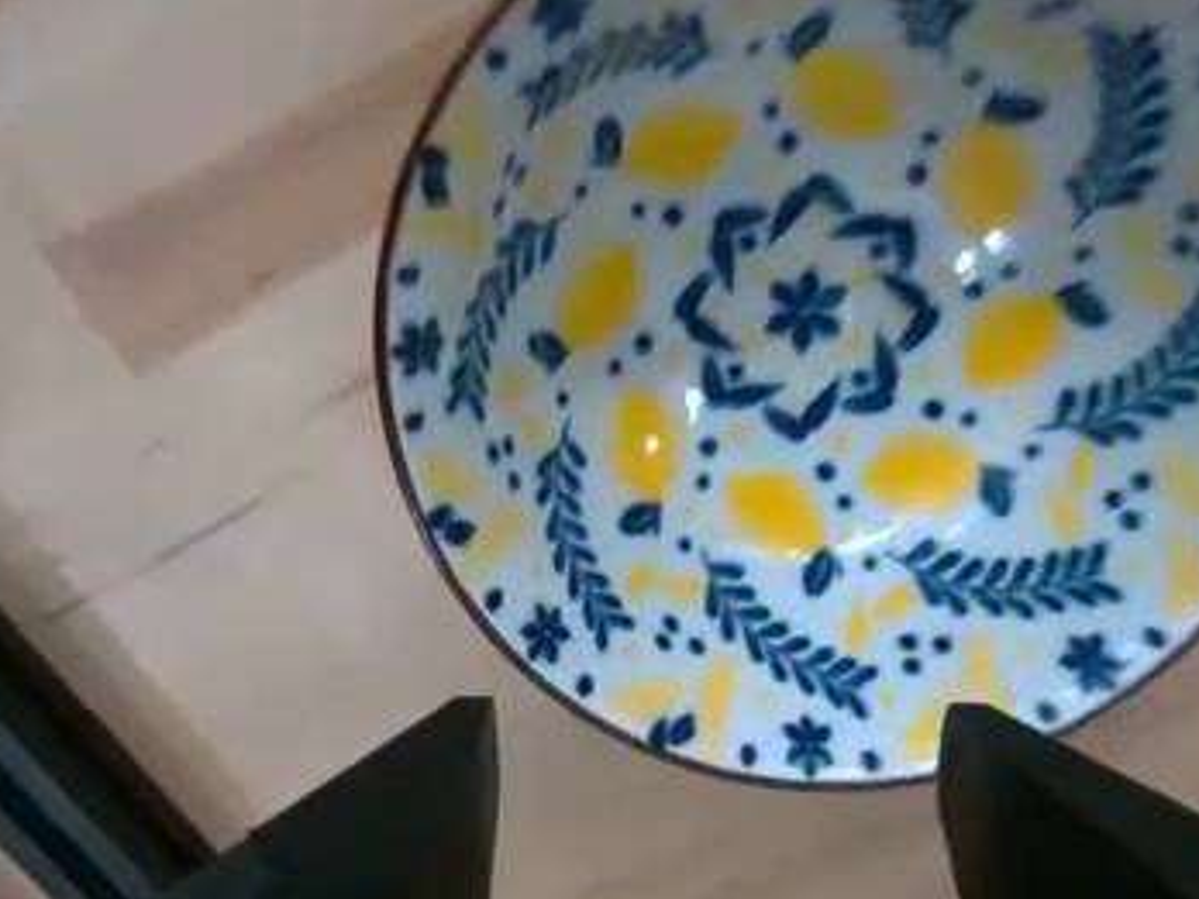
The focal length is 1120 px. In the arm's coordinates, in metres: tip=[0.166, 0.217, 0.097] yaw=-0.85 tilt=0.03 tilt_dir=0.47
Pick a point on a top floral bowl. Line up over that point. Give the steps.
Top floral bowl: at (863, 266)
Where the gripper would land: (700, 540)
Gap right in the image ≈ 0.026 m
Gap up in the image ≈ 0.043 m
Image right, in the arm's axes = (cos(yaw), sin(yaw)) = (cos(-0.85), sin(-0.85)) = (0.660, -0.751)
Image up, in the arm's axes = (-sin(yaw), cos(yaw)) = (0.751, 0.660)
Move = gap right × image right + gap up × image up = 0.026 × (0.660, -0.751) + 0.043 × (0.751, 0.660) = (0.049, 0.009) m
New position = tip + move = (0.166, 0.217) + (0.049, 0.009) = (0.215, 0.226) m
Length of the move = √(0.049² + 0.009²) = 0.050 m
Already lined up (within 0.02 m)? 0.050 ≥ 0.02, so no
